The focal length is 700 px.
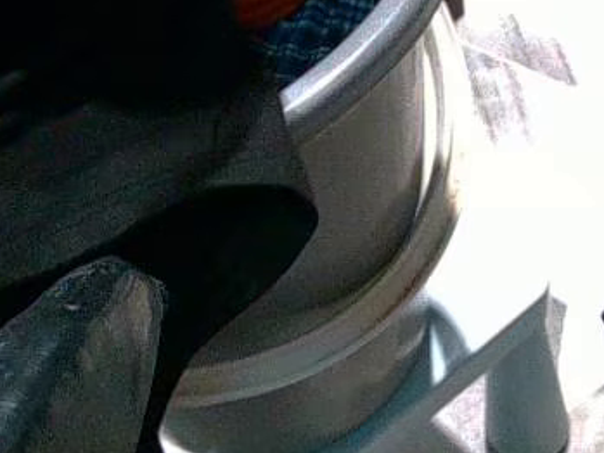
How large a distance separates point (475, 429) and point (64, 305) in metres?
0.680

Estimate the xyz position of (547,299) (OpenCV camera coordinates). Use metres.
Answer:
(0.181, 0.055, 0.504)

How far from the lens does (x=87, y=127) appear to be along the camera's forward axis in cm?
20.9

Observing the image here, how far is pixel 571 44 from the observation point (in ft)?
3.342

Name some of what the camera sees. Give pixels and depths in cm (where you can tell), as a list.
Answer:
- metal basin (367, 133)
- small white stool (469, 377): 49.1 cm

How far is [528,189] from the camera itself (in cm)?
87.3

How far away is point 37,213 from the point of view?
0.192 metres

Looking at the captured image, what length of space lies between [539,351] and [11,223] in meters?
0.454

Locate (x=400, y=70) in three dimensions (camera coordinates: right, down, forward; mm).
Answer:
(37, -58, 266)

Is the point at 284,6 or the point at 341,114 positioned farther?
the point at 284,6

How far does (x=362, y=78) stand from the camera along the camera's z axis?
0.749 feet

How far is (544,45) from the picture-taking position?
3.381 feet

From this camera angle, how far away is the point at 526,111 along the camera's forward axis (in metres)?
0.957

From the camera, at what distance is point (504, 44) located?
1052 millimetres

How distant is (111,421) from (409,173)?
0.261 metres

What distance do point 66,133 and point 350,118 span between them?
9.4cm

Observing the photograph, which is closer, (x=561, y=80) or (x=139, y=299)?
(x=139, y=299)

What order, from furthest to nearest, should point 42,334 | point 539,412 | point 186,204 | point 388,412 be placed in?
point 539,412, point 388,412, point 186,204, point 42,334
